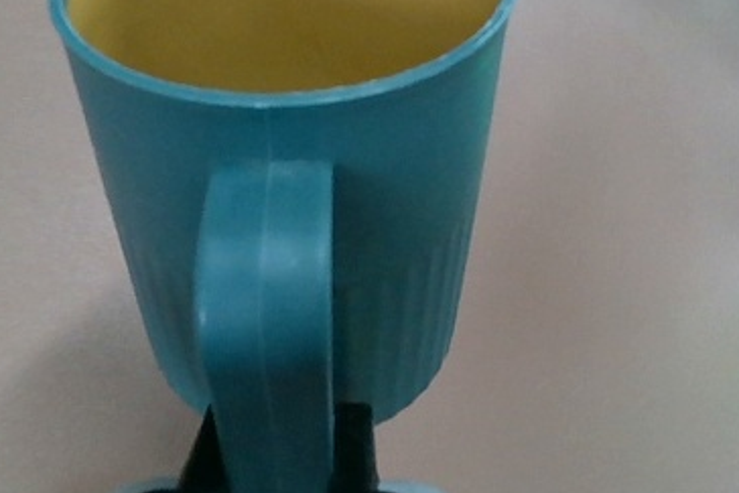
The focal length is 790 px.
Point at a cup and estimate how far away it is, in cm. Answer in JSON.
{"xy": [283, 49], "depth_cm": 16.9}
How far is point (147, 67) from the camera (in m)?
0.15
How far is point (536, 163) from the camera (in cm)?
47.3
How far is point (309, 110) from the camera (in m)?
0.10
